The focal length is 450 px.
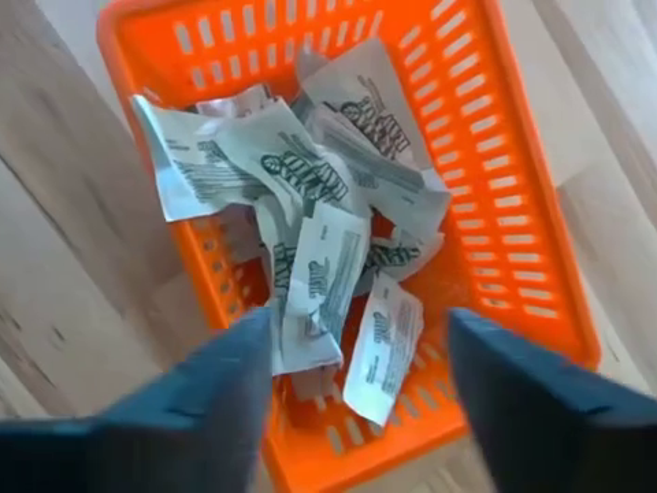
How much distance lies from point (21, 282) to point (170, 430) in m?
0.15

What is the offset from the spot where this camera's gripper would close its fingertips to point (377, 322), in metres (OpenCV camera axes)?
(0.009, 0.009, 0.055)

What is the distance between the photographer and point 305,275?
0.513 ft

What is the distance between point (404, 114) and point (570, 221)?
0.09 m

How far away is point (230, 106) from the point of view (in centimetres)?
17.0

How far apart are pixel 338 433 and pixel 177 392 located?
0.10 metres

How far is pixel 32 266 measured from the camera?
0.17 m

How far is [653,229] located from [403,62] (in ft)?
0.48

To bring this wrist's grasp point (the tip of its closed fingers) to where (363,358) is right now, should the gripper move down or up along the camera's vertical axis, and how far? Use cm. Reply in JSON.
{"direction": "down", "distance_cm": 1.9}

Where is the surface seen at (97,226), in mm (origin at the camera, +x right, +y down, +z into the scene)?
(-89, -8, 170)

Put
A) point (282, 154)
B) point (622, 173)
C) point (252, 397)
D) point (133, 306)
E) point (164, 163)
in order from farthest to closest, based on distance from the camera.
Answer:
point (622, 173)
point (133, 306)
point (282, 154)
point (164, 163)
point (252, 397)

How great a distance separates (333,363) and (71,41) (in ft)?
0.51

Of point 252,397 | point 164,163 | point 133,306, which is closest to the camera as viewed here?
point 252,397

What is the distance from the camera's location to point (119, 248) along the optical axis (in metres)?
0.17

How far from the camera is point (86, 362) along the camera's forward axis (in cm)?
17.1

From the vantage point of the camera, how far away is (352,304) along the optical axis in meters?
0.18

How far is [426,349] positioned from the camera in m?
0.18

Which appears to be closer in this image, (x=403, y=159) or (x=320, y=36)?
(x=320, y=36)

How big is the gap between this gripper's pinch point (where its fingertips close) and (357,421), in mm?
61

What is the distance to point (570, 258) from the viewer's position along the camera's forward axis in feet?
0.47

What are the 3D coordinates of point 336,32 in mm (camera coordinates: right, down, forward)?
(3, -79, 164)

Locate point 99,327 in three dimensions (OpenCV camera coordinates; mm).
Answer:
(-90, 32, 172)

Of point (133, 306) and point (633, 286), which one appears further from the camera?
point (633, 286)

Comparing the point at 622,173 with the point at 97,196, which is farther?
the point at 622,173

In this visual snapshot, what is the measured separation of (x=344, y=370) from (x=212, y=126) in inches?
3.86

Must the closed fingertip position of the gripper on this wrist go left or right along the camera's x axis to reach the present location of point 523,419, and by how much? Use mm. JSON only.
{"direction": "right", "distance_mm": 23}

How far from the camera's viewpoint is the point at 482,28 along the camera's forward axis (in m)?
0.14
